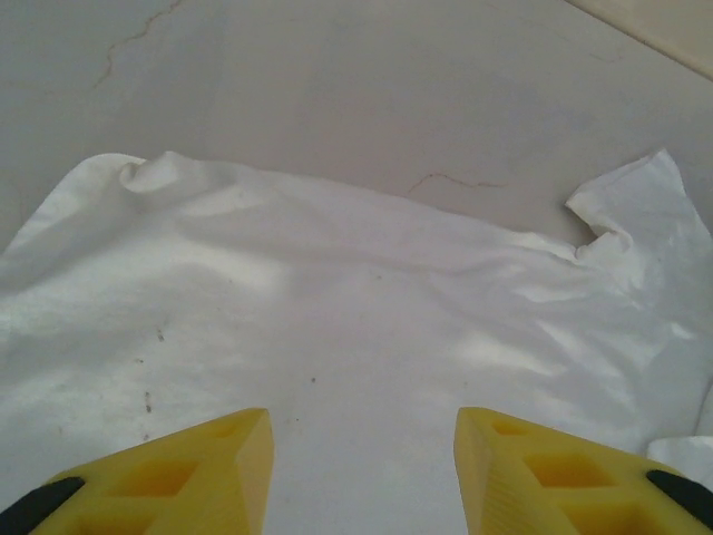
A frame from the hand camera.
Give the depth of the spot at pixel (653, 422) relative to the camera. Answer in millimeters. 328 millimeters
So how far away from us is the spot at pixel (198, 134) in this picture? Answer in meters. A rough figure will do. 0.26 meters
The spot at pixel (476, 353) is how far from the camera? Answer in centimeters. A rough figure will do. 29 centimeters
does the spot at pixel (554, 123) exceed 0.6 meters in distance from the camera no
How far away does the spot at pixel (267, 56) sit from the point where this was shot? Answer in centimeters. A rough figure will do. 30 centimeters
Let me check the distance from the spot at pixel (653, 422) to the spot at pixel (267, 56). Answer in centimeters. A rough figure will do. 39 centimeters
